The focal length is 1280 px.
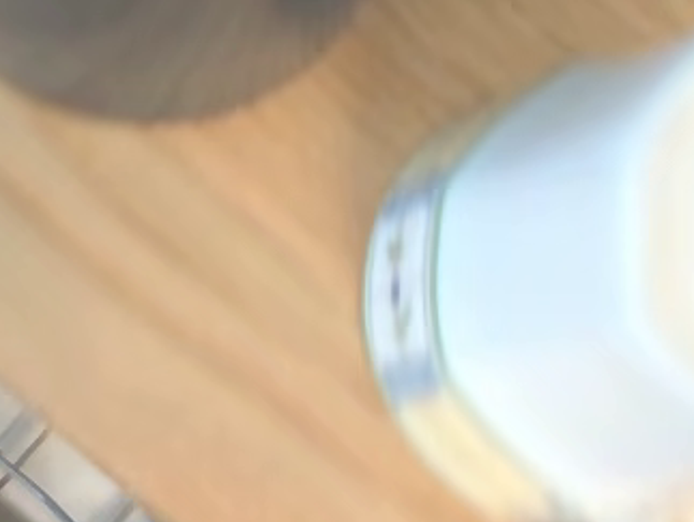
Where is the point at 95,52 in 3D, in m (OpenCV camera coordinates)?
(-0.036, -0.030, 0.182)

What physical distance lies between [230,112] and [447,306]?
0.184 ft

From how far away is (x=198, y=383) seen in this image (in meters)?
0.214

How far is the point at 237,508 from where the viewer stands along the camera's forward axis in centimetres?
21.4

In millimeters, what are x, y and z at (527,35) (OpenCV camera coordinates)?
(32, -40, 233)

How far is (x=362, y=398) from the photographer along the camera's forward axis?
0.219m

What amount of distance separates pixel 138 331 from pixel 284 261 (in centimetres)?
2.8

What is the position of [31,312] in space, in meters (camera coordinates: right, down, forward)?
(-0.052, 0.008, 0.209)

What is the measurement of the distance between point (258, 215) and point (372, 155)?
23 mm

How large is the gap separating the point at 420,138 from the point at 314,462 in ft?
0.194

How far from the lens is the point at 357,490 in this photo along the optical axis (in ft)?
0.717

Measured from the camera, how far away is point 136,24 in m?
0.170

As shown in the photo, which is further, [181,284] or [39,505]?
[39,505]

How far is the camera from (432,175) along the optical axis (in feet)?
0.668

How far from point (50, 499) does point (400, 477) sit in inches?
11.72

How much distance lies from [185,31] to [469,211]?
1.85 inches

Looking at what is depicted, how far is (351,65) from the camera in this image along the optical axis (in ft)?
0.739

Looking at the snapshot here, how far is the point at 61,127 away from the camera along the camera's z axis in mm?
213

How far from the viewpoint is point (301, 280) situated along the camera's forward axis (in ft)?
0.718
